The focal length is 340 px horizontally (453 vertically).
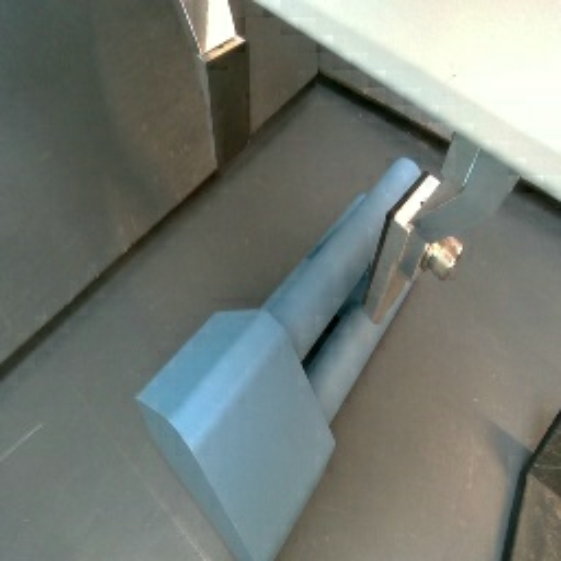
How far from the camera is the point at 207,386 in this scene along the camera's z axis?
3.98 inches

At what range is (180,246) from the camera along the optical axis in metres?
0.205

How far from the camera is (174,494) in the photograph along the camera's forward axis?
0.468 ft

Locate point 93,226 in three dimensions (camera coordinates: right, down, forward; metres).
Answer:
(-0.096, -0.022, 0.181)

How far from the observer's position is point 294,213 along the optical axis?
0.726 ft

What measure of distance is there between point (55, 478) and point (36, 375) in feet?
0.137

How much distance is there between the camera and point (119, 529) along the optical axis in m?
0.136

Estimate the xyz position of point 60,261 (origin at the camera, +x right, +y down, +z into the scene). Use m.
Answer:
(-0.108, -0.008, 0.172)

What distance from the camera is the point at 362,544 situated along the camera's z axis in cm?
13.6

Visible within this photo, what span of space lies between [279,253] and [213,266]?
3.9cm

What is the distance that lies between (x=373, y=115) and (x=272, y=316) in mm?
212

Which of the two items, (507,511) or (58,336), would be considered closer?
(507,511)

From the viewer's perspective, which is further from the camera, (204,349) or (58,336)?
(58,336)

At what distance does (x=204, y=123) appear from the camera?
0.724ft

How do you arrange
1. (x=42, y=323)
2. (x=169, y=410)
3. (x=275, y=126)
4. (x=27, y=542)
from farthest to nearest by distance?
(x=275, y=126) → (x=42, y=323) → (x=27, y=542) → (x=169, y=410)

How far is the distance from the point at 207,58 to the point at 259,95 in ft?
0.388

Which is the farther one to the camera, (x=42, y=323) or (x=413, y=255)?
(x=42, y=323)

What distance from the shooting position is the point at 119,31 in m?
0.189

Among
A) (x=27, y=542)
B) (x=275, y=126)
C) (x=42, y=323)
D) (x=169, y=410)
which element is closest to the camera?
(x=169, y=410)

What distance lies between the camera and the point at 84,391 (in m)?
0.161

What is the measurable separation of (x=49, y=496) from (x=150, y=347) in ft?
0.201

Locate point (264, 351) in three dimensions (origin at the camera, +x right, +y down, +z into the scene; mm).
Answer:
(-3, 16, 108)

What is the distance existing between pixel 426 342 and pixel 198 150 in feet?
0.525
